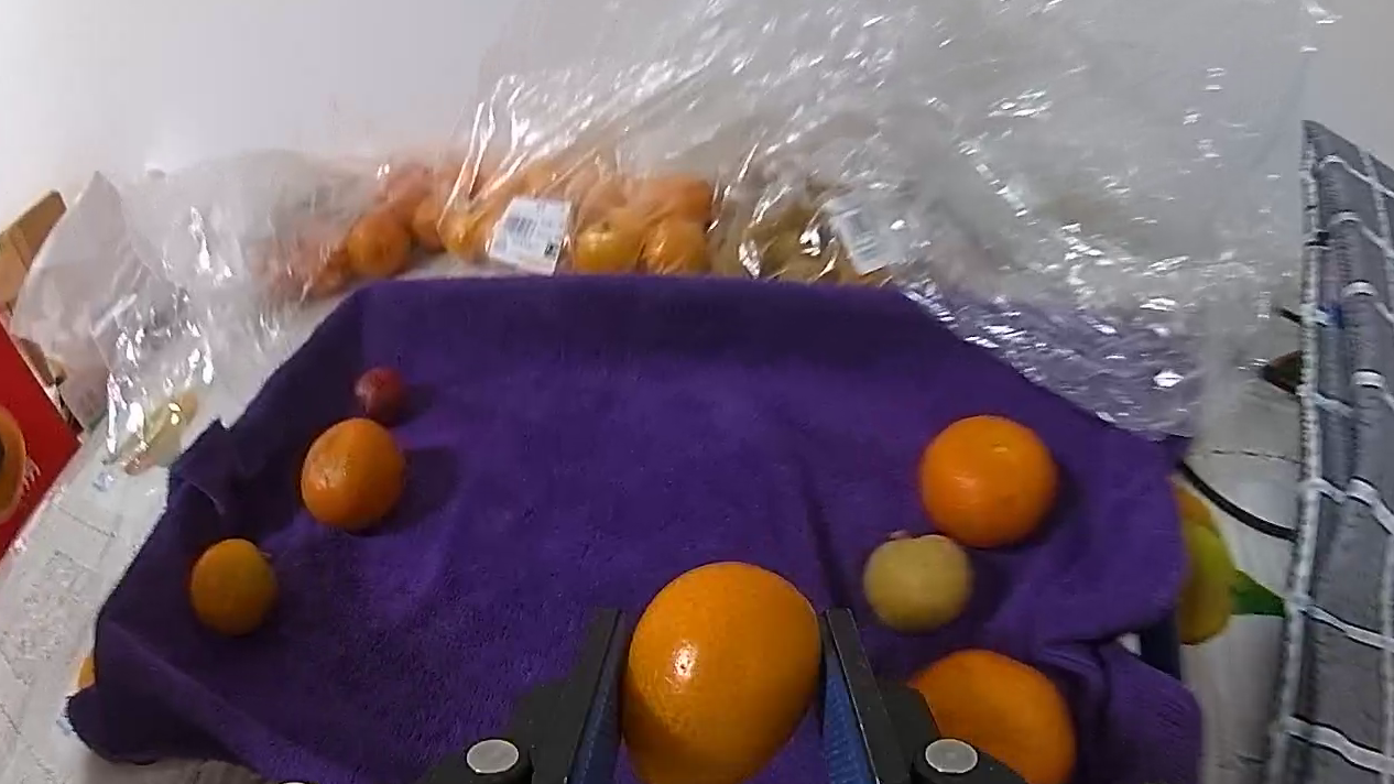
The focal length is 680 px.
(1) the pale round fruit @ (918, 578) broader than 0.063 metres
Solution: no
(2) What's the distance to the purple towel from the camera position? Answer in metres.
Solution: 0.245
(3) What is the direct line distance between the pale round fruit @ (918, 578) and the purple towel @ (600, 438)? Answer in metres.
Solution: 0.130
